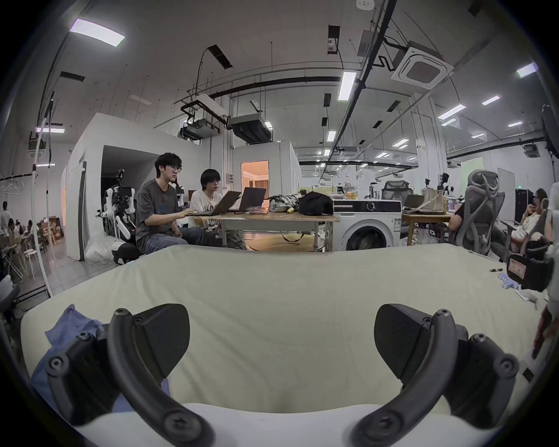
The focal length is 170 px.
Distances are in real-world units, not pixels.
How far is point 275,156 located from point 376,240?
5.535 metres

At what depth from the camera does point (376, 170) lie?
7131mm

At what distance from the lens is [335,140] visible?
22.499 feet

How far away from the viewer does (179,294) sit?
1.379 feet

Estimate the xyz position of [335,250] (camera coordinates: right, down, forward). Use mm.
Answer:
(431, 207, 1233)

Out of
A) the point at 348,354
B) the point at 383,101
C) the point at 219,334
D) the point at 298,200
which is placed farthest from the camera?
the point at 383,101

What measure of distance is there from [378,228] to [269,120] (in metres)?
7.362

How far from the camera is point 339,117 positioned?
6438mm

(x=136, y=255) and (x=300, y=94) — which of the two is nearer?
(x=136, y=255)

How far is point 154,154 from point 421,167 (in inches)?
352.01

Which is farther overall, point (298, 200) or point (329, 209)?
point (298, 200)

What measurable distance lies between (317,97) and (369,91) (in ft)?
7.008

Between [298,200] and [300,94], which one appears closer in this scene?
[298,200]

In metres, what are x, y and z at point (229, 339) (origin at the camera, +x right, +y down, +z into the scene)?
(-0.102, 0.236, 0.277)

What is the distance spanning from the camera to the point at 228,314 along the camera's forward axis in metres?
0.361

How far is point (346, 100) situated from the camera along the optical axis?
3253mm

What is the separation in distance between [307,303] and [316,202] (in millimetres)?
839

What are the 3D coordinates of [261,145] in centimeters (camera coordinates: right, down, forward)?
(-70.5, -305.3, 594.1)

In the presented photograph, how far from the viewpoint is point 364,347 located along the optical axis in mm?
236

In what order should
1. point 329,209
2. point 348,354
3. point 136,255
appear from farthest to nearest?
point 136,255 → point 329,209 → point 348,354

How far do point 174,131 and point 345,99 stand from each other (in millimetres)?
5628

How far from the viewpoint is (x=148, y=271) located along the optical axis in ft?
1.792

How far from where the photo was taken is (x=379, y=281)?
490 millimetres
